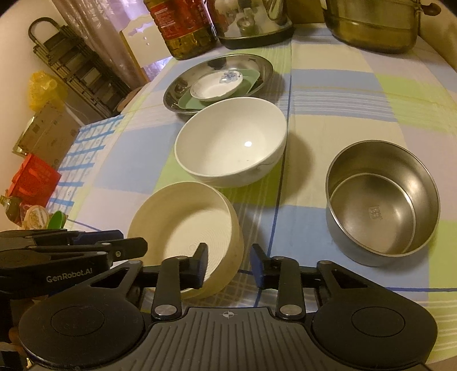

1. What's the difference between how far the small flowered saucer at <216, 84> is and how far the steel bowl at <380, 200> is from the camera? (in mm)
Approx. 205mm.
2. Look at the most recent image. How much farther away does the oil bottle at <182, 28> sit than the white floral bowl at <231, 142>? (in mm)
Approx. 191mm.
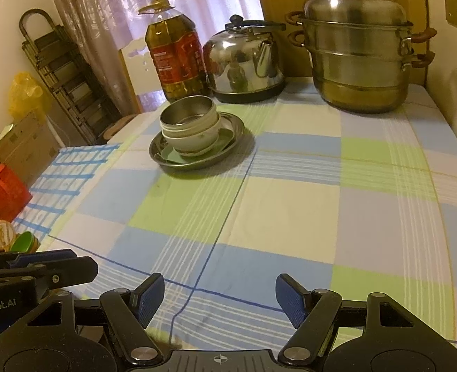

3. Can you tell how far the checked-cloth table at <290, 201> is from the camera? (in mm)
Approx. 400mm.
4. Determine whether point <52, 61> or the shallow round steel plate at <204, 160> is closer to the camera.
The shallow round steel plate at <204, 160>.
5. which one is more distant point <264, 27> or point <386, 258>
Point <264, 27>.
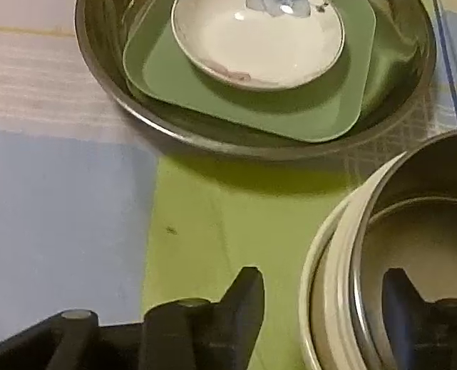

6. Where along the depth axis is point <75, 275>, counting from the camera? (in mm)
Approx. 241mm.
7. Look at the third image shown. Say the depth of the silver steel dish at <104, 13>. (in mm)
Approx. 290mm.
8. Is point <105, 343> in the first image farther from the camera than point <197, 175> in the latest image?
No.
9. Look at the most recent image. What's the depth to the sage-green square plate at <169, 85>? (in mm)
Approx. 295mm.
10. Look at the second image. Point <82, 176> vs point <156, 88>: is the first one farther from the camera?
No.
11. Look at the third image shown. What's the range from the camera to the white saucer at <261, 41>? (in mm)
Approx. 315mm.
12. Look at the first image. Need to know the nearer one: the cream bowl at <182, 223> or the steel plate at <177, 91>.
The cream bowl.
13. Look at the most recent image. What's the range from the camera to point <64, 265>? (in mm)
Approx. 243mm.
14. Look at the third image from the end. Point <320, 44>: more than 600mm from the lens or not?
No.
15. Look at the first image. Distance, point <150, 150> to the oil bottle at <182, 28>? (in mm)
Approx. 399mm.
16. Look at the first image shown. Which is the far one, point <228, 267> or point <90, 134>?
Point <90, 134>.
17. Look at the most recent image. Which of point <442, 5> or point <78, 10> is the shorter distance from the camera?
Point <78, 10>.
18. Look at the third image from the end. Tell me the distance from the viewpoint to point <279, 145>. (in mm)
Approx. 191mm.
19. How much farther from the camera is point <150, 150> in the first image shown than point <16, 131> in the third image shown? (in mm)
72mm.
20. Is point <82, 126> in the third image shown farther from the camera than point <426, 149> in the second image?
No.
